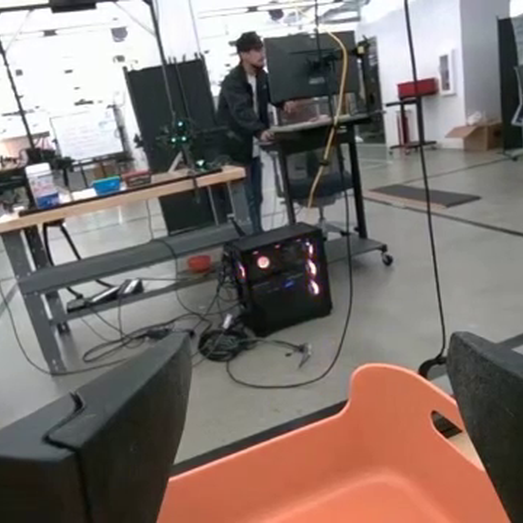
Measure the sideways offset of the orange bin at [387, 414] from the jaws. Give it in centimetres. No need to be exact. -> right by 6 cm
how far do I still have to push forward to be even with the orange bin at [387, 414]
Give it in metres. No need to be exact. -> ~0.16 m
